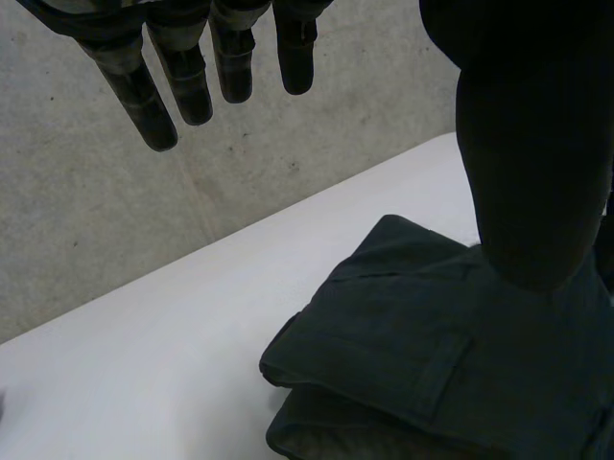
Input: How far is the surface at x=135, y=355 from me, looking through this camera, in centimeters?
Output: Roughly 42.5 cm.
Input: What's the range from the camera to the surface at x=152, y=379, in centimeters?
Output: Roughly 37.0 cm.
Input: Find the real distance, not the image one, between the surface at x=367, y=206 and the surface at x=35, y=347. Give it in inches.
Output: Roughly 21.5 in.
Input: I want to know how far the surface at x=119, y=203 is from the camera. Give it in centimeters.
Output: Roughly 64.0 cm.
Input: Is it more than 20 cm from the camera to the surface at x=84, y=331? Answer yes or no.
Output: Yes.
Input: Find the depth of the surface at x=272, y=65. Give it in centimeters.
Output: Roughly 72.3 cm.
